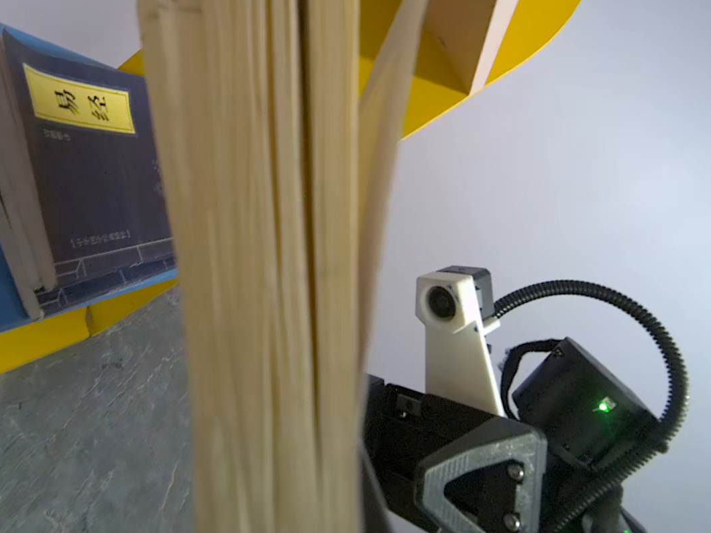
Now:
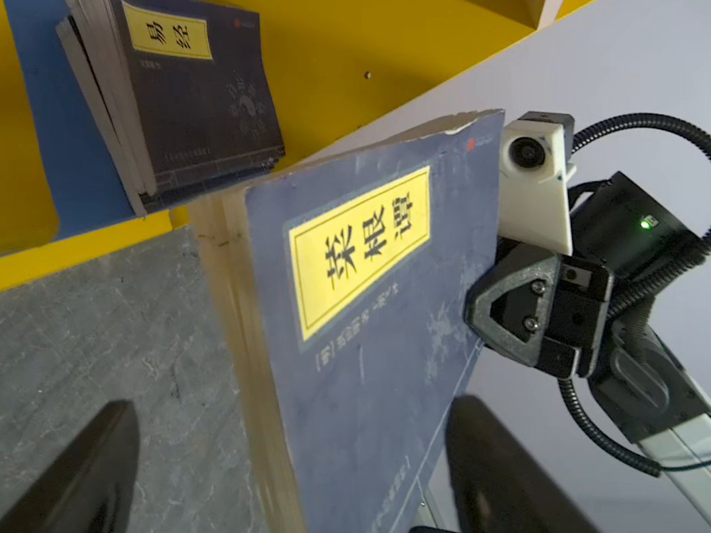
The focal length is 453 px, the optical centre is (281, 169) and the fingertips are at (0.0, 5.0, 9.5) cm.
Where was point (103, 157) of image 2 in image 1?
out of view
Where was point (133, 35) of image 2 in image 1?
[36, 101]
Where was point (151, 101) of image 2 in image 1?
[54, 176]
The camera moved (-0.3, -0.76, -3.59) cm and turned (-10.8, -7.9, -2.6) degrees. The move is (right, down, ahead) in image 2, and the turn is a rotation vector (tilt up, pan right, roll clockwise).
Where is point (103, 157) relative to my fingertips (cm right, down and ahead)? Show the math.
In image 1: out of view, so can't triangulate
Depth ≈ 29.1 cm
Right of the camera = (x - centre x) · depth / focal length = (103 - 281) · 29.1 / 453 = -11.4 cm
Down from the camera = (y - centre y) · depth / focal length = (157 - 169) · 29.1 / 453 = -0.8 cm
Offset = (right, down, depth) - fingertips = (-11.4, -0.8, 29.1) - (0.0, 5.0, 9.5) = (-11.4, -5.8, 19.6) cm
Between the fingers? no
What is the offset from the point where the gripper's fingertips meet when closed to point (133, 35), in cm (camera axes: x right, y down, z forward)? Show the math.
In image 1: (36, 101)
Lens distortion: small, but non-square pixels can throw off triangulation
Depth ≈ 29.9 cm
Right of the camera ≈ -9.8 cm
Down from the camera ≈ -8.3 cm
Offset = (right, down, depth) - fingertips = (-9.8, -8.3, 29.9) - (0.0, 5.0, 9.5) = (-9.8, -13.3, 20.4) cm
Between the fingers? no
